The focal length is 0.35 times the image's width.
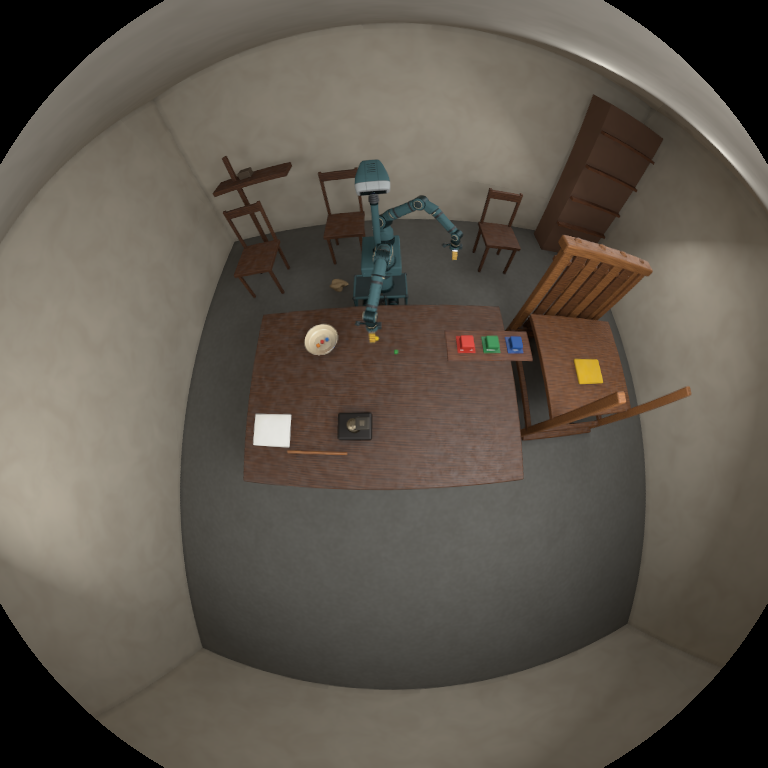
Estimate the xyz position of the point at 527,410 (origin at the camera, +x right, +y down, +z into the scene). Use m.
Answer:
(1.295, 0.239, 2.160)

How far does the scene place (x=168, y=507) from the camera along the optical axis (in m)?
2.008

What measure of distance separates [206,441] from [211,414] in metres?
0.307

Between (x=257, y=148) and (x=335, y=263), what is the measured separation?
1.832 meters

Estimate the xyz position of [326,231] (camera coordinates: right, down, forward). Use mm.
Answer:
(-636, -1688, 2573)

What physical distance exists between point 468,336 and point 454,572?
6.781ft

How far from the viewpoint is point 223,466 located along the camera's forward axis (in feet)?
7.682

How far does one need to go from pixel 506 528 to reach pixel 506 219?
393.9 centimetres

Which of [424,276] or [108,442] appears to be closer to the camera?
[108,442]

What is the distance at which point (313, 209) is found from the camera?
3.019m

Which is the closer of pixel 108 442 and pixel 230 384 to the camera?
pixel 108 442

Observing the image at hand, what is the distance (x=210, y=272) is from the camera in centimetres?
289.5

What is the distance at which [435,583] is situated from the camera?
6.356 feet

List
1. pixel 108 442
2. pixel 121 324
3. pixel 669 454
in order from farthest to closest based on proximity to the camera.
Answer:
pixel 669 454 > pixel 121 324 > pixel 108 442

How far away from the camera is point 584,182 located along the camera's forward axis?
1816 millimetres

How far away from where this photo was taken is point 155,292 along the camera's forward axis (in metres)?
1.956

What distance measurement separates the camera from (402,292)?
2.262 m

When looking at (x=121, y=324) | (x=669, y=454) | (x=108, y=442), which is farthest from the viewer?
(x=669, y=454)

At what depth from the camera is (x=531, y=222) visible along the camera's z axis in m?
3.048

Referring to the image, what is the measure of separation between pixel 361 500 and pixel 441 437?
1077 millimetres

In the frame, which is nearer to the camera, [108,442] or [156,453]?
[108,442]

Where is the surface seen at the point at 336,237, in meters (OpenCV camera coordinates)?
(-0.516, -1.592, 2.566)

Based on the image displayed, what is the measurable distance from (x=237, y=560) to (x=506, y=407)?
113.68 inches
